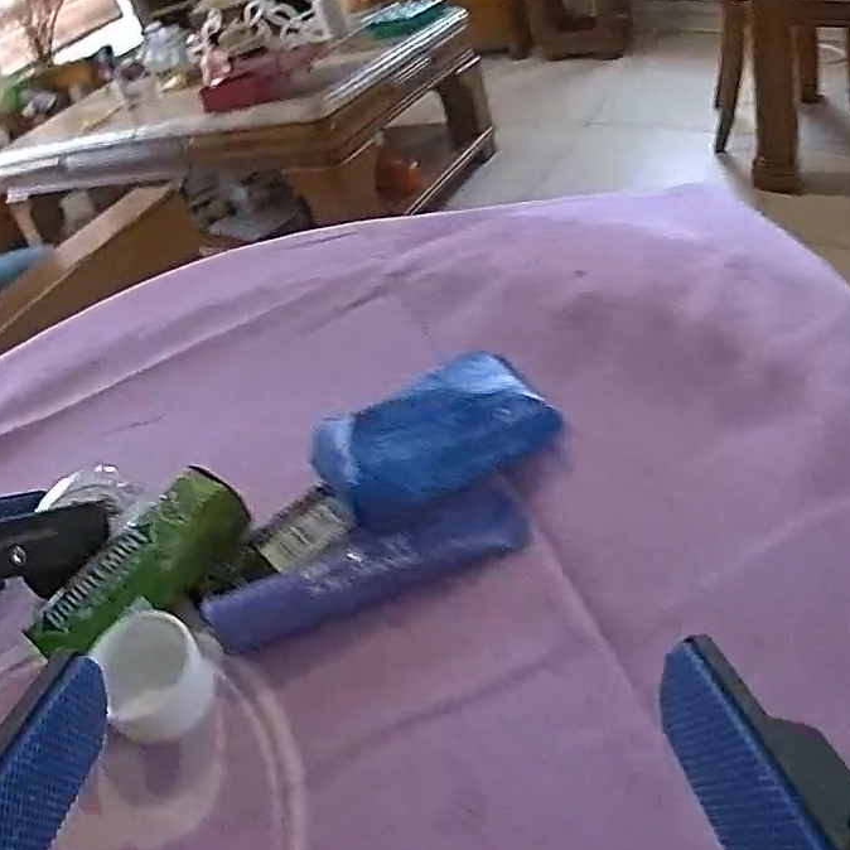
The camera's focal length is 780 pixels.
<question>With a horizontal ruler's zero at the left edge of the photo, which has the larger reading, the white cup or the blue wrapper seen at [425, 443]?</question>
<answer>The blue wrapper.</answer>
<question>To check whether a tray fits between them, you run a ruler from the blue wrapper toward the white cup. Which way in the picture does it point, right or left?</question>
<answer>Left.</answer>
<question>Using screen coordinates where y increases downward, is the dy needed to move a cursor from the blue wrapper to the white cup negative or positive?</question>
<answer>Positive.</answer>
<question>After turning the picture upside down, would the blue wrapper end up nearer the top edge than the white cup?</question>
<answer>No.</answer>
